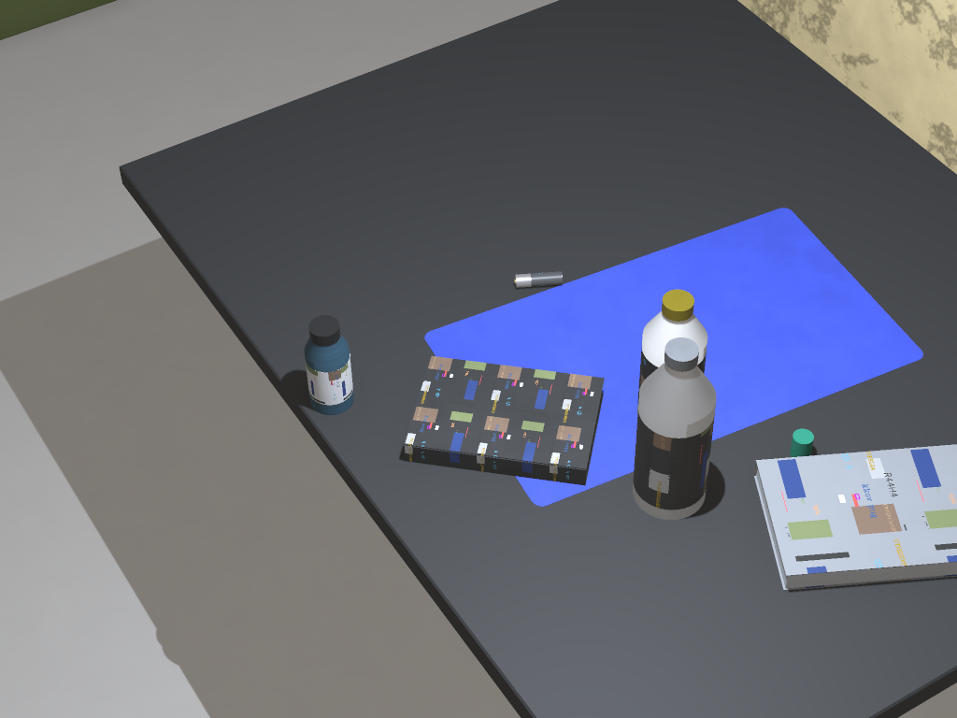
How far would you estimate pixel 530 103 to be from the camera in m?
2.156

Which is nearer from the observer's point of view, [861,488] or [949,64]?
[861,488]

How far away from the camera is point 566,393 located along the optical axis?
179.2 centimetres

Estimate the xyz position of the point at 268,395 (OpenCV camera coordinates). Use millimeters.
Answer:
(-314, 55, 2703)

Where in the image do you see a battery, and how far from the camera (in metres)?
(538, 280), 1.924 metres

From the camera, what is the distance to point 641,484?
5.562ft

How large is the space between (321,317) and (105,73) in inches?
65.69

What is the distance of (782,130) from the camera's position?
2.113 m

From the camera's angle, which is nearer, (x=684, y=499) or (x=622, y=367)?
(x=684, y=499)

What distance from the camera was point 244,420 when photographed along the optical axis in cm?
267.0

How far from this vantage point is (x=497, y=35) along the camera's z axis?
2252mm

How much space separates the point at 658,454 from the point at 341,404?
13.42 inches

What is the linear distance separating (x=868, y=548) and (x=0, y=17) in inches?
87.26

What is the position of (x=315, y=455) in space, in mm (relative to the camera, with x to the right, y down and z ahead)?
(-237, 140, 2619)

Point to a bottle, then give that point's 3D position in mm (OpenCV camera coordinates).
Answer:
[674, 435], at (176, 68, 1622)

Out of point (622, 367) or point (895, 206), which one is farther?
point (895, 206)

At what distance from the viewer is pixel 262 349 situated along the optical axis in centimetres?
187.5

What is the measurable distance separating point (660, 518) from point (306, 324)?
0.443 m

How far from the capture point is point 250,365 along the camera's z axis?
108.23 inches
